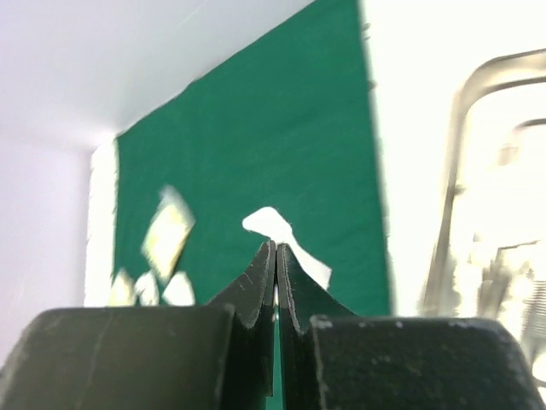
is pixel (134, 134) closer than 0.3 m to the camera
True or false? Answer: False.
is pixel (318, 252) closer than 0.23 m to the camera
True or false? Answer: False.
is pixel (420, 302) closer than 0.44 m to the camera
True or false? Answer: True.
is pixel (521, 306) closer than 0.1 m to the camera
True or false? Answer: False.
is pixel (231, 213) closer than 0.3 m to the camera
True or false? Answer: False.
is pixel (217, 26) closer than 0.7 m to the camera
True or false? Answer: True.
